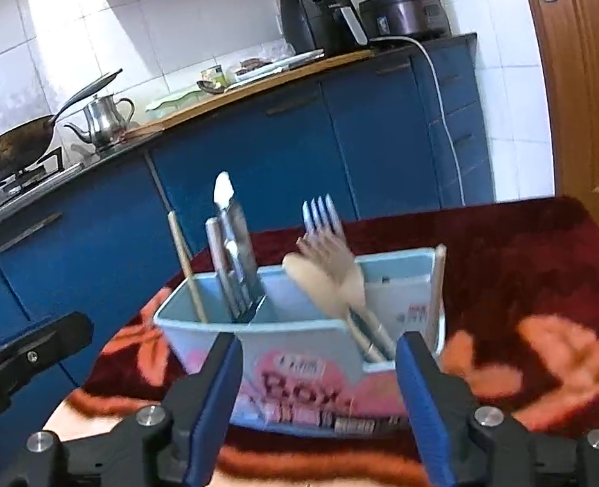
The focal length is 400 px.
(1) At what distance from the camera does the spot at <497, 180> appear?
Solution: 1.515 m, roughly.
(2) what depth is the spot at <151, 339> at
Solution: Close to 0.434 m.
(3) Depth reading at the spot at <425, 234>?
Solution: 0.461 m.
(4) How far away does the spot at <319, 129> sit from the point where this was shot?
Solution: 0.965 m or so.
